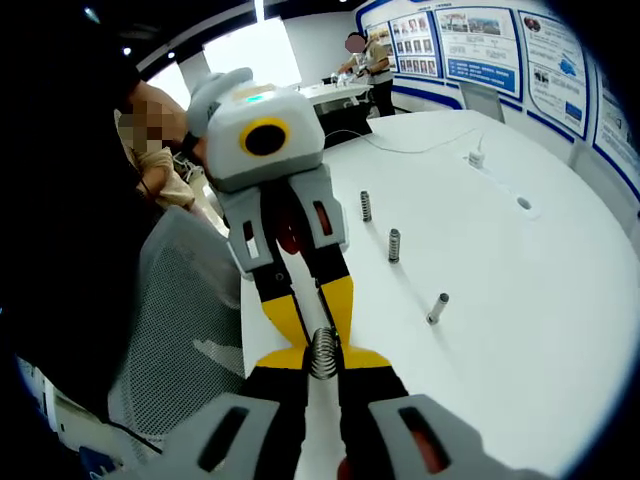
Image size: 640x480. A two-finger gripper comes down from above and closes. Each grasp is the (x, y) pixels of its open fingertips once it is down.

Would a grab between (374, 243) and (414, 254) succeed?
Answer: Yes

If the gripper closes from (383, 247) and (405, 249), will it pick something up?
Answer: Yes

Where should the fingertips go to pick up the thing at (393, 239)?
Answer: [[377, 241], [412, 253]]

